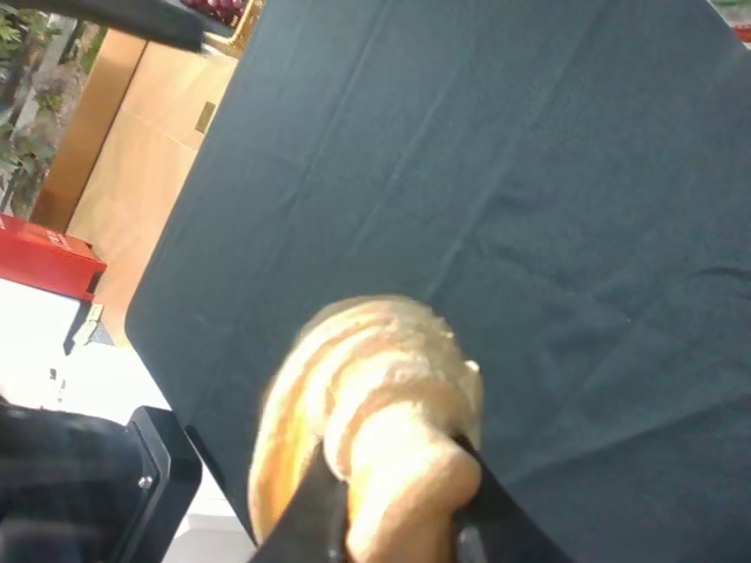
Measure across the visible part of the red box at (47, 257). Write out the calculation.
Actual size ~ 26.6 cm
Edges: (38, 288), (56, 231)
Apparent size = sqrt((56 - 38)**2 + (288 - 231)**2) = 60 px
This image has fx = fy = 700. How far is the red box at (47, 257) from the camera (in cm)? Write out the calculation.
Depth = focal length * actual size / apparent size = 700 * 26.6 / 60 = 310.3 cm
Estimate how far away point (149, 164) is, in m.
2.93
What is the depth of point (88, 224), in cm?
325.2
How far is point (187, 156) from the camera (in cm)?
270.2
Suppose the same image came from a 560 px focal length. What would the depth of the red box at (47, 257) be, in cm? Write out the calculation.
Depth = focal length * actual size / apparent size = 560 * 26.6 / 60 = 248.3 cm
